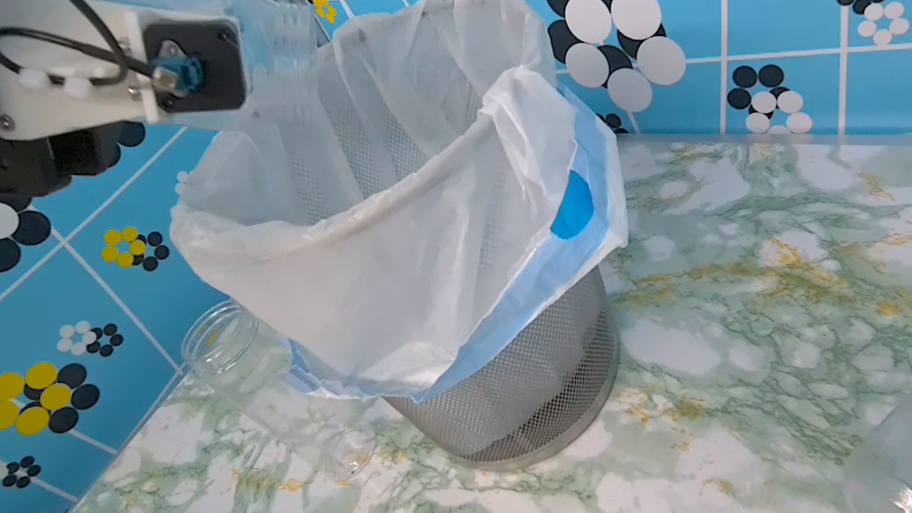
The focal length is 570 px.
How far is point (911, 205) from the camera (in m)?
0.49
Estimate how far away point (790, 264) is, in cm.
48.9
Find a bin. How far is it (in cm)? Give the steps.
Position in the image: (518, 400)
Edge pixels: (288, 59), (603, 399)
Apparent size = √((603 − 288)² + (399 − 59)²) = 463 px
True size ≈ 33.4 cm
Depth = focal length × true size ÷ apparent size = 570 × 33.4 ÷ 463 = 41.1 cm
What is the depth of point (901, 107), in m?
0.54
